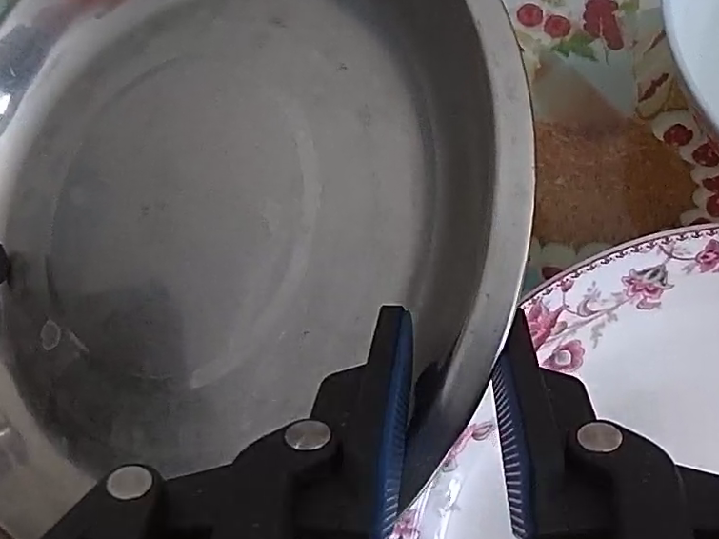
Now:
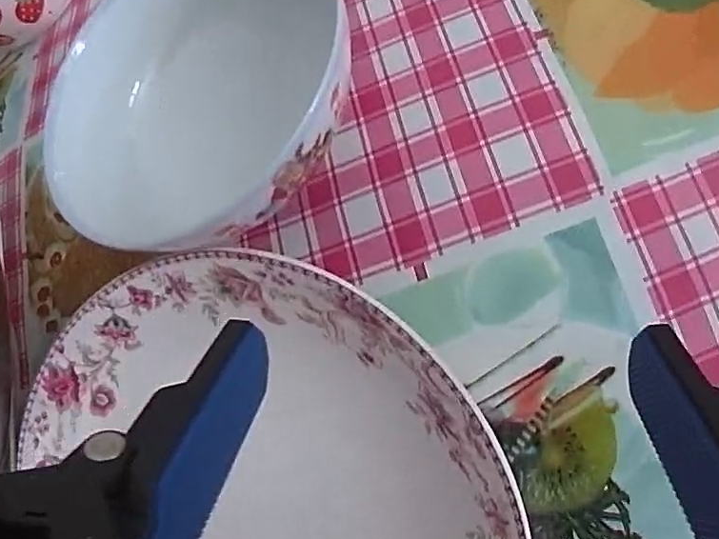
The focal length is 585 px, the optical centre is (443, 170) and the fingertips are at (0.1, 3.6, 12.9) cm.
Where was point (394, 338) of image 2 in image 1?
out of view
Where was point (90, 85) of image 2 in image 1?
out of view
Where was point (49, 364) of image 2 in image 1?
[538, 300]
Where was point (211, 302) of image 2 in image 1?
out of view
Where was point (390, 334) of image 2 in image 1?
out of view
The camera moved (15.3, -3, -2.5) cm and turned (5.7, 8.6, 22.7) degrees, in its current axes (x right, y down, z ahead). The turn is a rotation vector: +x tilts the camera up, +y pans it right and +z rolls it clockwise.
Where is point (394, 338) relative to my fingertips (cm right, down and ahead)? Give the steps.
Same point in image 1: out of view, so can't triangulate
Depth ≈ 14.6 cm
Right of the camera = (x - centre x) * depth / focal length = (394 - 443) * 14.6 / 585 = -1.2 cm
Down from the camera = (y - centre y) * depth / focal length = (338 - 170) * 14.6 / 585 = 4.2 cm
From the fingertips = (right, down, depth) - fingertips = (-1.2, 4.2, 14.6) - (0.1, 3.6, 12.9) = (-1.3, 0.6, 1.7) cm
Would the fingertips close on that exact spot? maybe
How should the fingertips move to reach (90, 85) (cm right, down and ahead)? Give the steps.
Same point in image 1: out of view, so can't triangulate
Depth ≈ 18.3 cm
Right of the camera ≈ -12.8 cm
Down from the camera ≈ -3.1 cm
From the fingertips = (right, down, depth) - fingertips = (-12.8, -3.1, 18.3) - (0.1, 3.6, 12.9) = (-12.9, -6.7, 5.4) cm
Would the fingertips close on that exact spot? no
